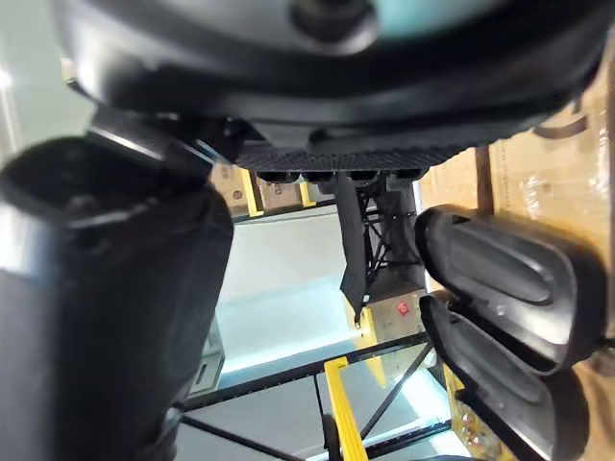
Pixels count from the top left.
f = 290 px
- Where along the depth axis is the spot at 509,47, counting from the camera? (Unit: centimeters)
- 4.4cm
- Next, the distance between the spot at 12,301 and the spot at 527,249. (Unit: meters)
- 0.356m
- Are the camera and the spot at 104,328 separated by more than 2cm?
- Yes
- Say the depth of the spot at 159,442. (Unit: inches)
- 2.7in
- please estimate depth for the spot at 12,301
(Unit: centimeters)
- 4.0cm
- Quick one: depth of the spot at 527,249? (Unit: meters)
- 0.289m
